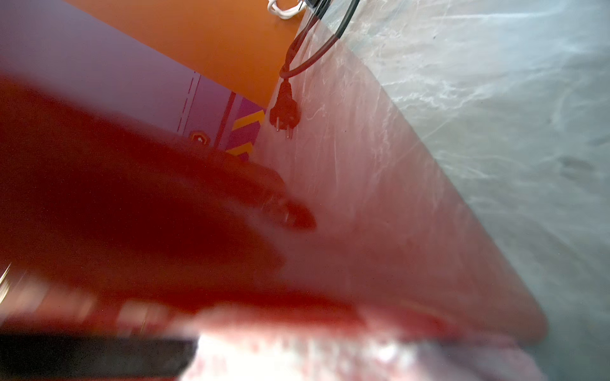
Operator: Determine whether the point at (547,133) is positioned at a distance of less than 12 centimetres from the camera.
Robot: Yes.
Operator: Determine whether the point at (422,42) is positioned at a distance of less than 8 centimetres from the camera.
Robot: No.
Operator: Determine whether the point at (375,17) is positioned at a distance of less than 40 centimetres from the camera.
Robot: Yes.
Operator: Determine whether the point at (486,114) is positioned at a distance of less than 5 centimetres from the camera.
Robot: No.
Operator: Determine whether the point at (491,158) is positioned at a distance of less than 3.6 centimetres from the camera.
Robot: No.
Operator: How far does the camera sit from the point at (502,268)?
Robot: 2.8 inches, roughly.
